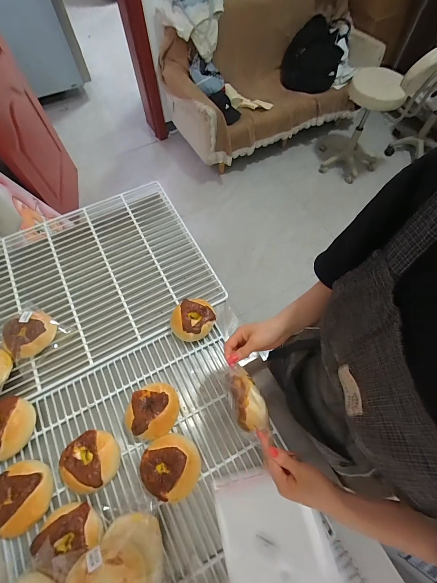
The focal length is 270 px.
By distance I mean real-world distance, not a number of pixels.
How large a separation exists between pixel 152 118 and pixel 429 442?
219.4 centimetres

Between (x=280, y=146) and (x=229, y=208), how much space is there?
0.53 metres

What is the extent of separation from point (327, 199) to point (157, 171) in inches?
45.56

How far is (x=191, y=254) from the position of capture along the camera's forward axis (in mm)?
753

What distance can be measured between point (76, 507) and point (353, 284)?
0.59 m

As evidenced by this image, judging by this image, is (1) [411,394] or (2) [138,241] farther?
(2) [138,241]

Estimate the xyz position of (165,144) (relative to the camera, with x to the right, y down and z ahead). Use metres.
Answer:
(-0.372, -1.032, 1.895)

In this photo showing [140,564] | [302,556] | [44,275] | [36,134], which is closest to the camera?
[140,564]

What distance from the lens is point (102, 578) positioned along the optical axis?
0.39 meters

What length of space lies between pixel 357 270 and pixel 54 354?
65.6 cm

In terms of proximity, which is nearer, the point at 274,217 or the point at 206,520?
the point at 206,520

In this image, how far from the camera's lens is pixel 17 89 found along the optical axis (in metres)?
1.20

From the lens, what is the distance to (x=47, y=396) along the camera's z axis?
58.7cm

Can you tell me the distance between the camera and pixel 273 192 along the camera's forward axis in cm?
168.5

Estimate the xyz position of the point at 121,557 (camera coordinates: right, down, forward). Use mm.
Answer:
(-147, 403, 408)

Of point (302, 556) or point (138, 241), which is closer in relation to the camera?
point (302, 556)

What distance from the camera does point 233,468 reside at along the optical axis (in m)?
0.53

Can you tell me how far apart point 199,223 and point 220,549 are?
1.42 meters

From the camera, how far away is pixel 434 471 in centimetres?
23.2

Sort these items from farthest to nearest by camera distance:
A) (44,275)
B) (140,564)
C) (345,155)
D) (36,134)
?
1. (345,155)
2. (36,134)
3. (44,275)
4. (140,564)

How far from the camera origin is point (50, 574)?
1.388 feet

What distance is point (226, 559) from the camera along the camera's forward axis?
456 mm

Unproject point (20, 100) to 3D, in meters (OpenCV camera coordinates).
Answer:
(-0.896, -0.862, 1.217)
